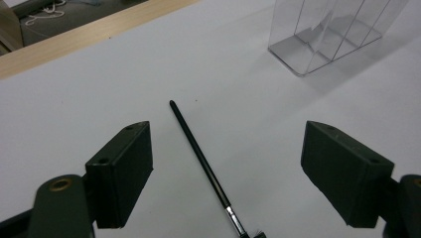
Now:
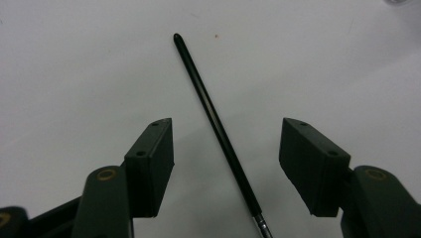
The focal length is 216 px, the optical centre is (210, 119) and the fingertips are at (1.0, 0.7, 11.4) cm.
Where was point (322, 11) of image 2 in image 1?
[260, 82]
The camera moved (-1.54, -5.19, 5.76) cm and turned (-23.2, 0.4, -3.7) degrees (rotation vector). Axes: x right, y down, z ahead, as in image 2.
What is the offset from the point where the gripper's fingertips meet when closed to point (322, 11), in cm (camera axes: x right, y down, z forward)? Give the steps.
In image 1: (260, 82)
Lens distortion: small
With the camera's turn undone = (260, 82) rotated by (23.2, -0.4, 3.7) degrees = (273, -16)
Parallax in x = 273 - 322 = -49 px
Pixels from centre = 273 - 210 = 63 px
Depth = (focal length × move right - pixels from centre × move ahead) / parallax = (216 × (-1.54) - 63 × 5.76) / (-49) = (-332.64 - 362.88) / (-49) = -695.52 / (-49) = 14.2 cm
Right of the camera = (x - centre x) × depth / focal length = (322 - 210) × 14.2 / 216 = 7.4 cm
Down from the camera = (y - centre y) × depth / focal length = (11 - 119) × 14.2 / 216 = -7.1 cm
From the fingertips = (right, down, depth) - fingertips = (7.4, -7.1, 14.2) - (1.0, 0.7, 11.4) = (6.4, -7.8, 2.8) cm
Between the fingers? no
